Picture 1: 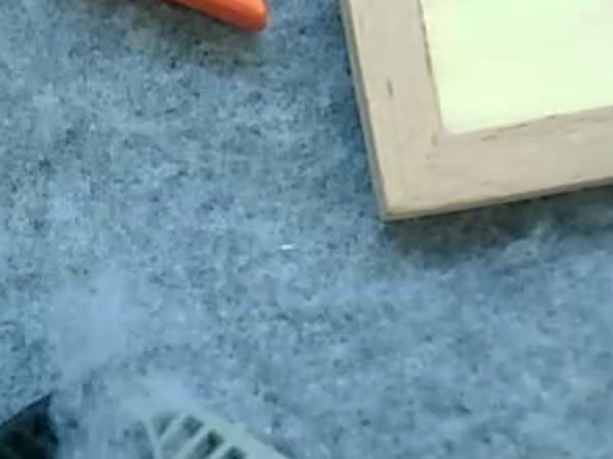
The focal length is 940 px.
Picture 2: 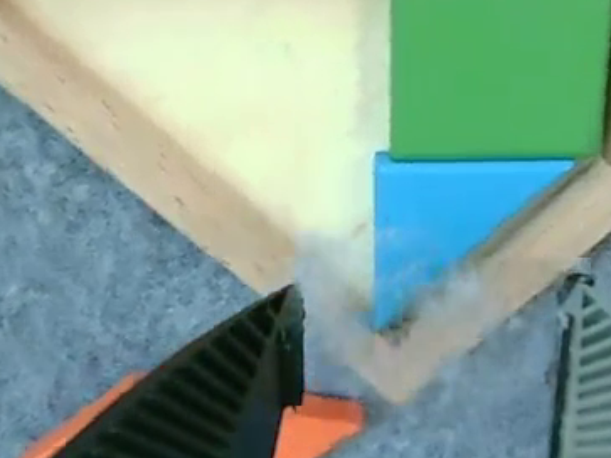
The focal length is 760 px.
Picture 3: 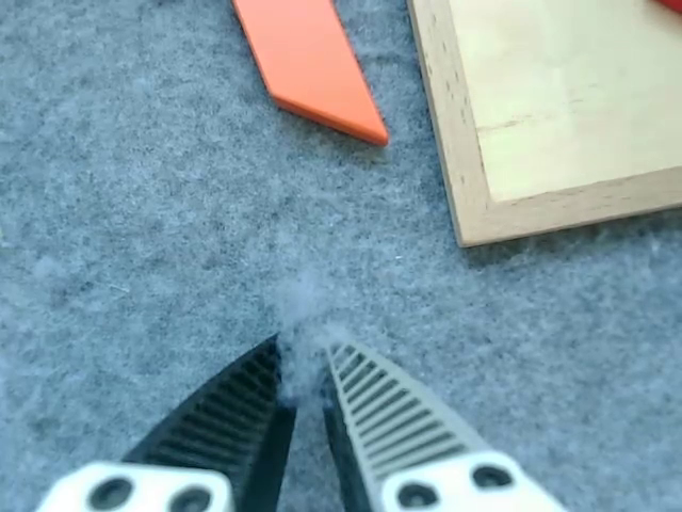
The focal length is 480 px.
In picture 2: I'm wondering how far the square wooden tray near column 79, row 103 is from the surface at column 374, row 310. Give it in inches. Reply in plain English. approx 2.6 in
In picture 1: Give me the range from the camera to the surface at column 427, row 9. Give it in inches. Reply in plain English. The surface at column 427, row 9 sits about 5.1 in away.
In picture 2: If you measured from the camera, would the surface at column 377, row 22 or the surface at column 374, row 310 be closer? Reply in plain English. the surface at column 377, row 22
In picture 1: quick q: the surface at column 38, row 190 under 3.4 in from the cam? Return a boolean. False
